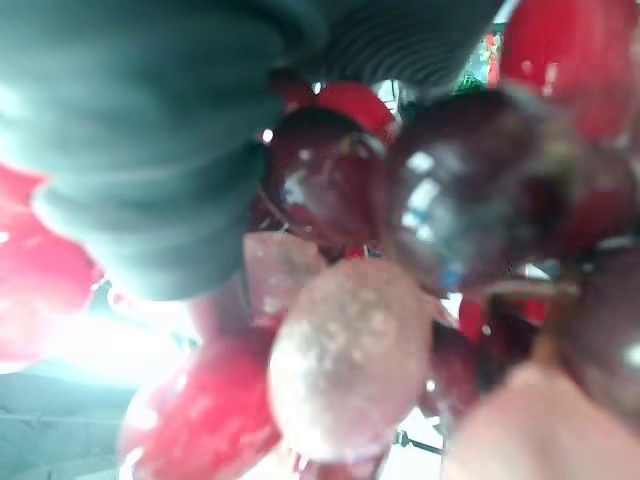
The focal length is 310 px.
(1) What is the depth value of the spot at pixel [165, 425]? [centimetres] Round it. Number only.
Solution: 6
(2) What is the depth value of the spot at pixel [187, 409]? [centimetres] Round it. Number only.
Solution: 6
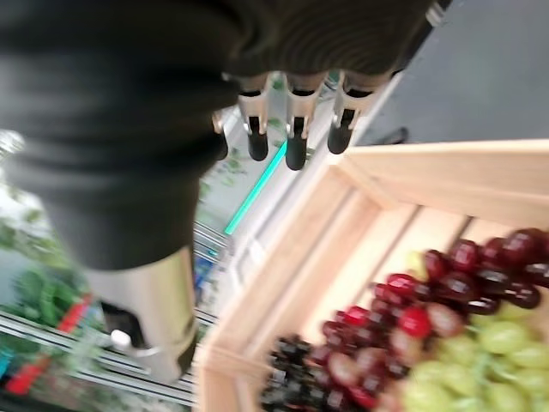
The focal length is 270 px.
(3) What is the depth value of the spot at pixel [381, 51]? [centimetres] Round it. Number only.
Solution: 8
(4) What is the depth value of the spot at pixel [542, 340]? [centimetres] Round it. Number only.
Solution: 19
